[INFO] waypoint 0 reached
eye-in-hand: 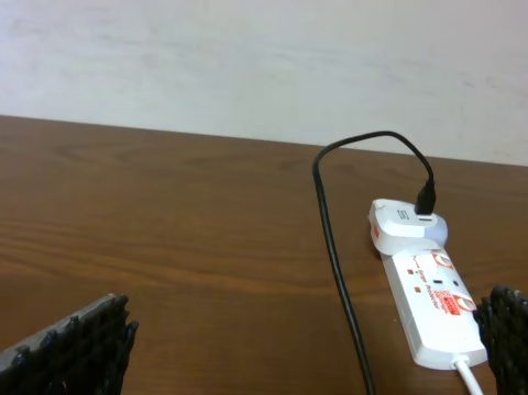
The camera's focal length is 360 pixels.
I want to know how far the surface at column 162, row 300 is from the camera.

Roughly 31.1 centimetres from the viewpoint.

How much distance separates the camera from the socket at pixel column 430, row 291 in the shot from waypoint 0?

I'd say 30.1 centimetres.

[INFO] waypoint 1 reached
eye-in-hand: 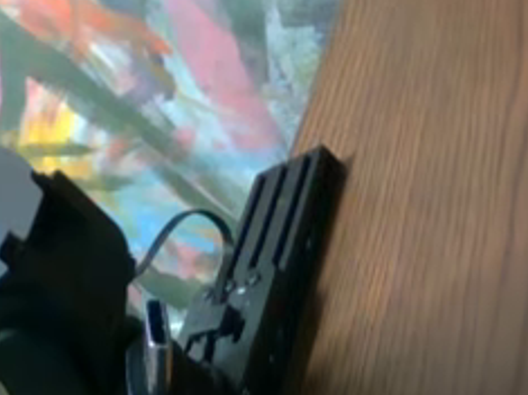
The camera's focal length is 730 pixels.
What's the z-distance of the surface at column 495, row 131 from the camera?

Maybe 40.4 centimetres.

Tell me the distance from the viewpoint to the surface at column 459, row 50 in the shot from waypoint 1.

48.0 centimetres.

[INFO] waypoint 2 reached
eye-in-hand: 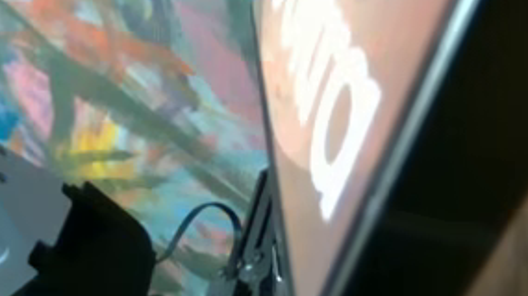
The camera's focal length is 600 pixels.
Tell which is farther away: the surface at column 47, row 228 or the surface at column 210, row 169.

Probably the surface at column 210, row 169.

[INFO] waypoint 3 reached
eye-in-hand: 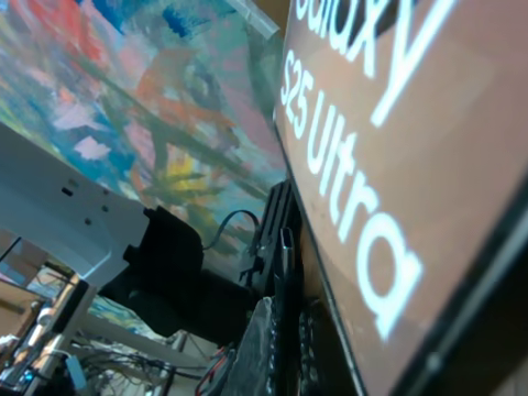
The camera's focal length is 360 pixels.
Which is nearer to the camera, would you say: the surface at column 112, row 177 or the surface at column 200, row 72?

the surface at column 200, row 72

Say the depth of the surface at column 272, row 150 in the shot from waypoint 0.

I'd estimate 58.4 centimetres.

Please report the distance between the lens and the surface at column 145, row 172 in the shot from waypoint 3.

Depth: 124.8 centimetres.

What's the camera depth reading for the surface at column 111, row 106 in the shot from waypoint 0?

The camera is 61.3 centimetres from the surface at column 111, row 106 in the shot from waypoint 0.

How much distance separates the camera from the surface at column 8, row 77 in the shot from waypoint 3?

105.4 centimetres.

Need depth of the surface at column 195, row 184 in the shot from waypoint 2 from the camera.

About 117.0 centimetres.

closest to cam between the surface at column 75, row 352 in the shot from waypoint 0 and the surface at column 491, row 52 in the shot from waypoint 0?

It's the surface at column 75, row 352 in the shot from waypoint 0.

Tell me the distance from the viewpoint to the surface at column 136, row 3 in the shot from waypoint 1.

About 90.9 centimetres from the camera.

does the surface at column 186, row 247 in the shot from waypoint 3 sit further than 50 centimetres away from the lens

no

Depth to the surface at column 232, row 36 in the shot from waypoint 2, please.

I'd estimate 90.0 centimetres.

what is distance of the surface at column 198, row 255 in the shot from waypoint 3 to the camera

It's about 32.5 centimetres away.

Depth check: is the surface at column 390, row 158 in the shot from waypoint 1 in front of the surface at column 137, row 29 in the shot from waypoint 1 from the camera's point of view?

yes

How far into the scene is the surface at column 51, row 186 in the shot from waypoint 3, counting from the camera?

About 26.0 centimetres.

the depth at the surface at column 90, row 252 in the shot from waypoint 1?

Somewhere near 30.8 centimetres.

